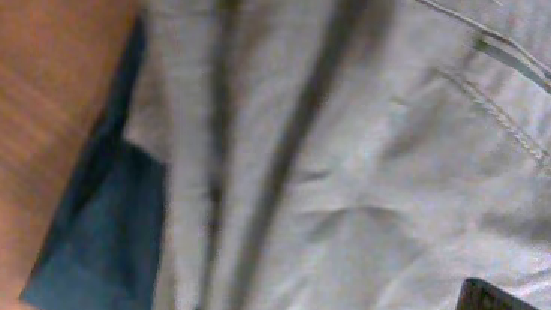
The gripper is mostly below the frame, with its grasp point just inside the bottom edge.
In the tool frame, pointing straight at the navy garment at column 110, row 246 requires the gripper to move down.
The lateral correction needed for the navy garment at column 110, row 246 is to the left.
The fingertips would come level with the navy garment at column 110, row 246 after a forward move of 11.8 centimeters.
